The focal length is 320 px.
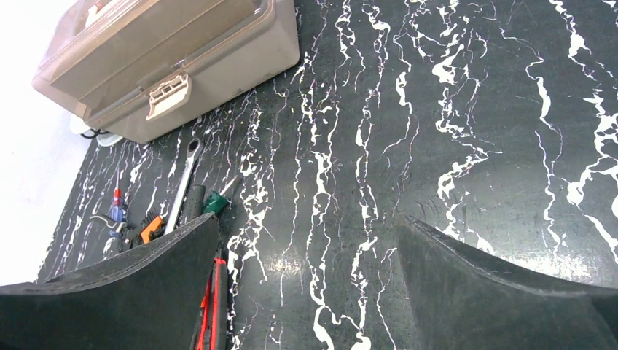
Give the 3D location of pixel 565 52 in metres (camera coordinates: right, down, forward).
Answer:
(0.265, -0.130, 0.322)

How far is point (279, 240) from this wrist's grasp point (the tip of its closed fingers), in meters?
0.269

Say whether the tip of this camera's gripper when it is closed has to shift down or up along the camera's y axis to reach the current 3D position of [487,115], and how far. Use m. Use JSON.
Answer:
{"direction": "up", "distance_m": 0.086}

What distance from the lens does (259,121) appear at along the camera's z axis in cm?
52.1

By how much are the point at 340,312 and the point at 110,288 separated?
0.302 meters

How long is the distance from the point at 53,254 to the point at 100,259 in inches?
7.99

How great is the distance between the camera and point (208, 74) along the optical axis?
1.653 ft

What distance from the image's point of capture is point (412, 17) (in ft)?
1.455

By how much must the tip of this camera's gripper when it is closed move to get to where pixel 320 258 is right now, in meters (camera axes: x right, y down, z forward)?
(0.014, 0.075, 0.222)

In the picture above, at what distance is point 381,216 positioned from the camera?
354mm

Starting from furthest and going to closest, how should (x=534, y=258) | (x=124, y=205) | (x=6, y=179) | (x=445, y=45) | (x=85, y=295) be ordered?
(x=6, y=179) → (x=124, y=205) → (x=445, y=45) → (x=534, y=258) → (x=85, y=295)

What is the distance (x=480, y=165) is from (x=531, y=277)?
0.903ft

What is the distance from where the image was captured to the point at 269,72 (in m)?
0.525

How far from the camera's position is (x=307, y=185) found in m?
0.421

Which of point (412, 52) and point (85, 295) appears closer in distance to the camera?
point (85, 295)

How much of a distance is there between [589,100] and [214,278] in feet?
1.499

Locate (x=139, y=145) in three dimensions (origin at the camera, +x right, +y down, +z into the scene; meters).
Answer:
(-0.373, -0.072, 0.690)

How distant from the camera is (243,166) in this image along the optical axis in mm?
496

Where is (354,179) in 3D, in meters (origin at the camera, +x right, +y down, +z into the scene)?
(0.055, 0.001, 0.389)

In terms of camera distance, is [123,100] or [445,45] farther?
[123,100]

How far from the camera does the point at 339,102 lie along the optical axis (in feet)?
1.475

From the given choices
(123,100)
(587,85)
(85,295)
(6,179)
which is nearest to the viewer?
(85,295)

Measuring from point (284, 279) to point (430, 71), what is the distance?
315 millimetres

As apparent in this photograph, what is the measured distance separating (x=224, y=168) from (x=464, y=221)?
364 millimetres

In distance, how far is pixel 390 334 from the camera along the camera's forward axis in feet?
0.994

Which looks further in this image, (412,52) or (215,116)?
(215,116)

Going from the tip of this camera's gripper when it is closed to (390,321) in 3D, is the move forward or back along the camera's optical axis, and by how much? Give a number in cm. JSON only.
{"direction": "forward", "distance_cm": 15.8}
